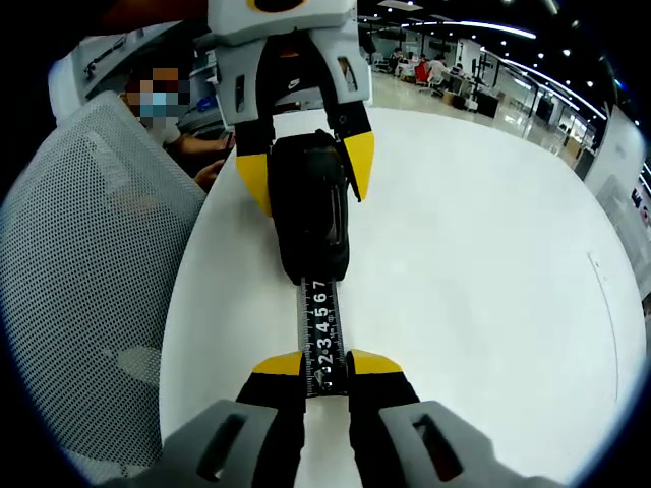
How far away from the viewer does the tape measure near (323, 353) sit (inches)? 4.3in from the camera.
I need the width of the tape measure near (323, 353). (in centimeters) Just about 2.2cm.
